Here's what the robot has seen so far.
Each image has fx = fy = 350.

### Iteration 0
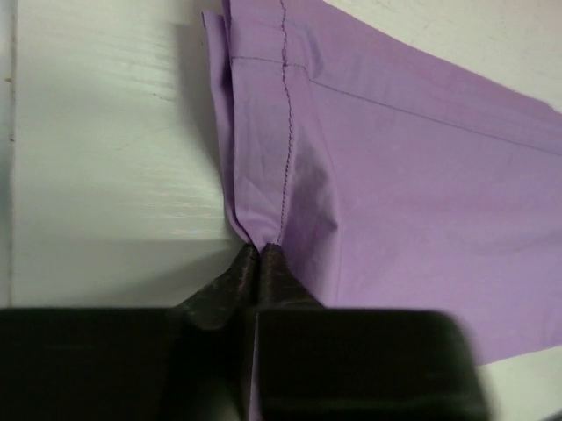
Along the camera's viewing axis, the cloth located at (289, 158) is 14.2 cm out.

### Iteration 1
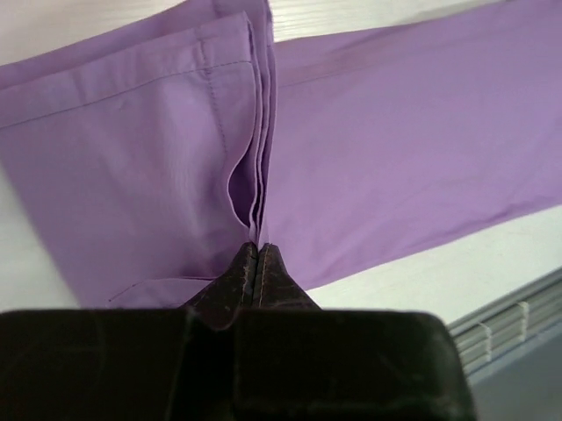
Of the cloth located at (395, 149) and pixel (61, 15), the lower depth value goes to pixel (61, 15).
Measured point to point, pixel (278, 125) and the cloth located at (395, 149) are 11.3 cm apart.
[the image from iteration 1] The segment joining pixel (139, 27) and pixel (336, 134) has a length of 15.7 cm.
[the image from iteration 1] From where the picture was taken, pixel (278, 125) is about 25.7 cm away.
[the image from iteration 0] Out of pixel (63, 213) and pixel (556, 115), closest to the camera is pixel (63, 213).
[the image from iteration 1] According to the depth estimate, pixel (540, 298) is 49.5 cm from the camera.
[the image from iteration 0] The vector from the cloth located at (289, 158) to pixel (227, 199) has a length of 3.0 cm.
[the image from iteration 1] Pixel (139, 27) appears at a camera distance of 20.0 cm.
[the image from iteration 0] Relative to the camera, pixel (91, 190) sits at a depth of 11.6 cm.
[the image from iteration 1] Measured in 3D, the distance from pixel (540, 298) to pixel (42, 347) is 62.7 cm.
